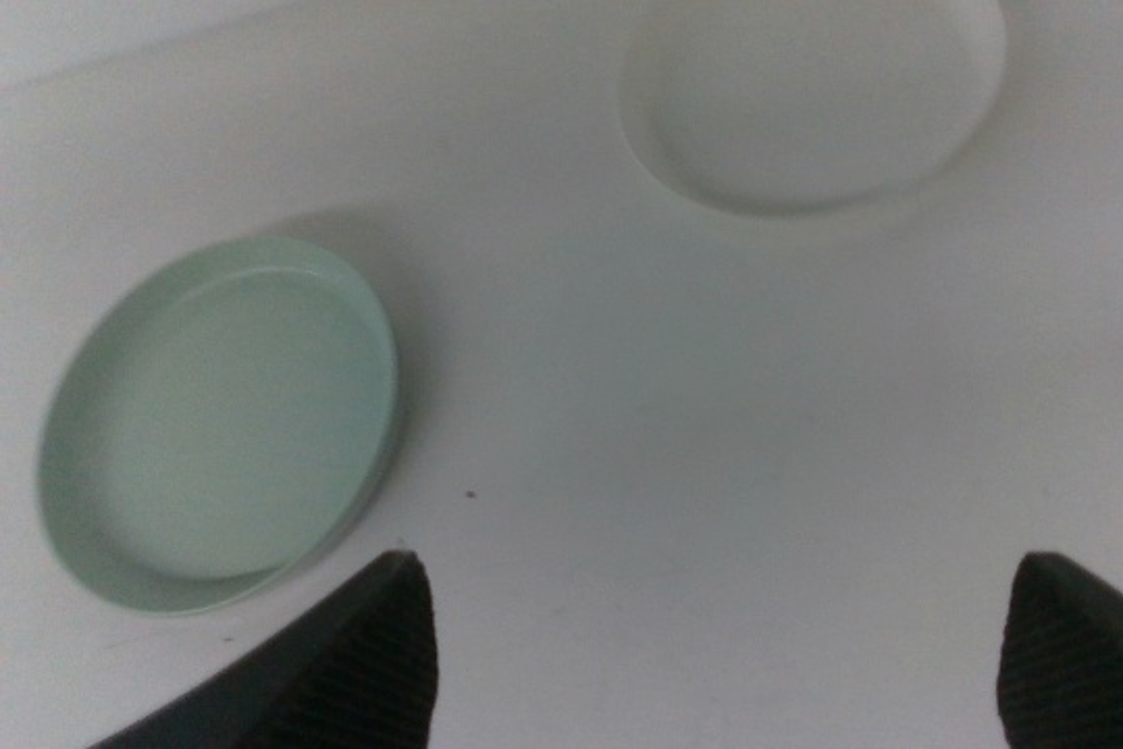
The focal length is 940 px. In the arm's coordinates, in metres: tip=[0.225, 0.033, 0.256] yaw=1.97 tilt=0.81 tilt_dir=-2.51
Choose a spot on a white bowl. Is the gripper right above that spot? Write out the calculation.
White bowl: pixel (818, 94)
Where the gripper would land: (850, 747)
Offset right in the image ≈ 0.006 m (measured in the arm's xy plane; from this camera angle, the point appears left of the landing spot)
Offset up in the image ≈ 0.298 m
Image right, in the arm's axes = (cos(yaw), sin(yaw)) = (cos(1.97), sin(1.97)) = (-0.389, 0.921)
Image up, in the arm's axes = (-sin(yaw), cos(yaw)) = (-0.921, -0.389)
Move = offset right × image right + offset up × image up = 0.006 × (-0.389, 0.921) + 0.298 × (-0.921, -0.389) = (-0.277, -0.110) m
New position = tip + move = (0.225, 0.033) + (-0.277, -0.110) = (-0.052, -0.077) m
Distance to move = √((-0.277)² + (-0.110)²) = 0.298 m
Lined up (within 0.02 m)? 0.298 ≥ 0.02, so no
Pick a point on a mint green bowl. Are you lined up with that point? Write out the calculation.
Mint green bowl: pixel (219, 423)
Where the gripper would land: (850, 747)
Offset right in the image ≈ -0.297 m
Offset up in the image ≈ 0.150 m
Image right, in the arm's axes = (cos(yaw), sin(yaw)) = (cos(1.97), sin(1.97)) = (-0.389, 0.921)
Image up, in the arm's axes = (-sin(yaw), cos(yaw)) = (-0.921, -0.389)
Move = offset right × image right + offset up × image up = -0.297 × (-0.389, 0.921) + 0.150 × (-0.921, -0.389) = (-0.023, -0.332) m
New position = tip + move = (0.225, 0.033) + (-0.023, -0.332) = (0.202, -0.299) m
Distance to move = √((-0.023)² + (-0.332)²) = 0.333 m
Lined up (within 0.02 m)? 0.333 ≥ 0.02, so no
